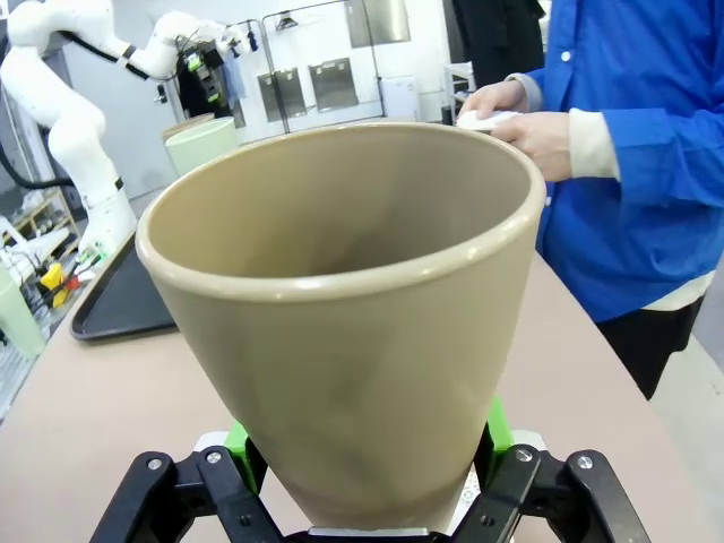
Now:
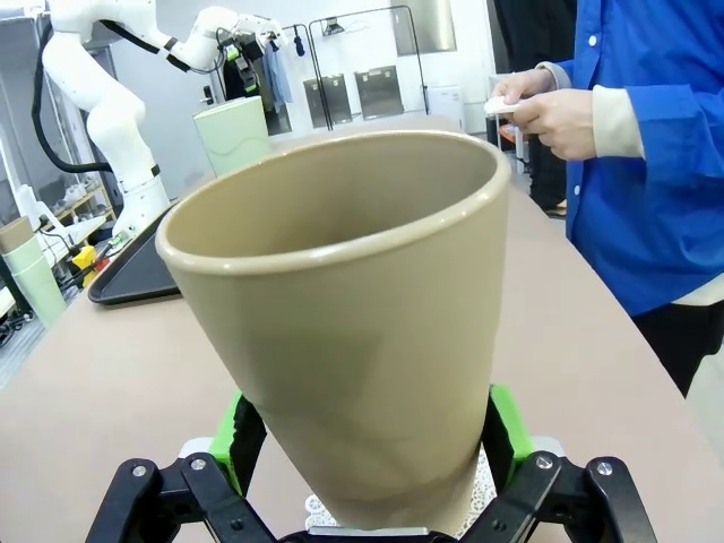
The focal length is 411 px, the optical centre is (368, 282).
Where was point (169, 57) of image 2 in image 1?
[127, 66]
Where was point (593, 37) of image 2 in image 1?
[566, 53]
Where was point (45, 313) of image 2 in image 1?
[18, 338]
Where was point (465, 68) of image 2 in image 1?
[419, 58]
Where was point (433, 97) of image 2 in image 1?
[388, 88]
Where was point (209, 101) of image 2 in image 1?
[163, 99]
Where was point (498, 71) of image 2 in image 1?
[453, 61]
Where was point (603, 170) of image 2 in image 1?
[574, 183]
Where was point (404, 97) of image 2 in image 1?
[358, 89]
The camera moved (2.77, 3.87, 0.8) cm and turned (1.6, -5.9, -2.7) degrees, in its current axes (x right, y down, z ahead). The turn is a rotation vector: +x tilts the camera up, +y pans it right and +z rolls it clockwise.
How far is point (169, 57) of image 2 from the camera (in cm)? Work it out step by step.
Same point in image 1: (127, 66)
Lens distortion: too large to triangulate
Estimated depth ≈ 88.1 cm
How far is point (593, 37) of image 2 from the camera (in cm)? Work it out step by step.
Same point in image 1: (566, 53)
Lens distortion: too large to triangulate
Estimated depth ≈ 39.1 cm
